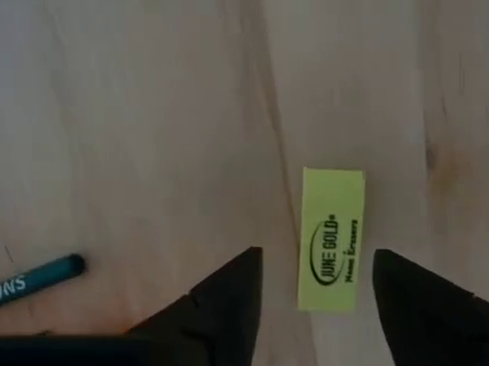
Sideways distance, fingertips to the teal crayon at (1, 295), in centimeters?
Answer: left 11.3
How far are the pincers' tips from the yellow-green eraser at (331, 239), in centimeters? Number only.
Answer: 2.0
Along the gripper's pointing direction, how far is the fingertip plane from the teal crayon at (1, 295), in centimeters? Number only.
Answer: 1.5
